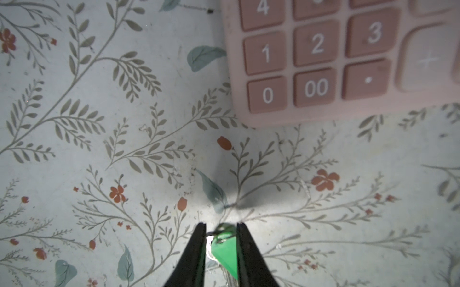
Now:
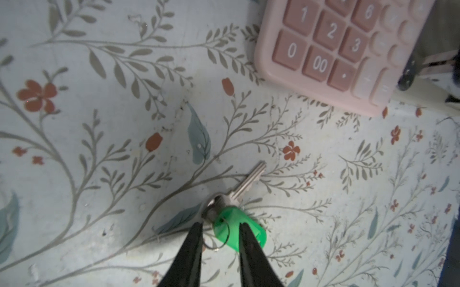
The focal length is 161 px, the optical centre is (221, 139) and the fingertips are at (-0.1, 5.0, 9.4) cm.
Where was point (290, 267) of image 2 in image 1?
out of view
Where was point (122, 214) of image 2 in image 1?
[179, 254]
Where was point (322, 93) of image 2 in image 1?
[338, 113]
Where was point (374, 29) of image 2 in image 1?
out of view
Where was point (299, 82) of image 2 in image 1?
[296, 115]
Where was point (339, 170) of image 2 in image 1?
[432, 185]
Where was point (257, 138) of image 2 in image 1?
[272, 178]
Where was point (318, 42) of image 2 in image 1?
[304, 65]
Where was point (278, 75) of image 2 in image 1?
[265, 121]
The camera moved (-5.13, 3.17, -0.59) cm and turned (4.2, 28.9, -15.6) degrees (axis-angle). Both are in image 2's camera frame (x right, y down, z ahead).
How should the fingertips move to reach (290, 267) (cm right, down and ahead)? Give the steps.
Match in image 1: out of view, so can't triangulate
Estimated depth ≈ 13.7 cm
Right of the camera ≈ 5.9 cm
Down from the camera ≈ 10.2 cm
From the fingertips = (right, down, depth) - fingertips = (5.9, 10.2, 13.7) - (-0.1, 5.0, 9.4) = (6.0, 5.2, 4.3) cm
Would the fingertips close on that exact spot? no
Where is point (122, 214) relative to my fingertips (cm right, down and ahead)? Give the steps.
Match in image 1: (179, 254)
Lens distortion: small
Corrected for the turn = (179, 254) rotated by (-4.2, -28.9, 15.6) degrees = (5, 291)
Shift in x = 5 - 122 = -117 px
Pixels from centre = 5 - 221 = -216 px
Depth = (focal length × move right - pixels from centre × move ahead) / shift = (161 × (-5.13) - (-216) × (-0.59)) / (-117) = (-825.93 - 127.44) / (-117) = -953.37 / (-117) = 8.1 cm
Right of the camera ≈ -5.0 cm
Down from the camera ≈ 3.6 cm
From the fingertips = (right, down, depth) - fingertips = (-5.0, 3.6, 8.1) - (-0.1, 5.0, 9.4) = (-4.9, -1.4, -1.3) cm
Would the fingertips close on that exact spot? no
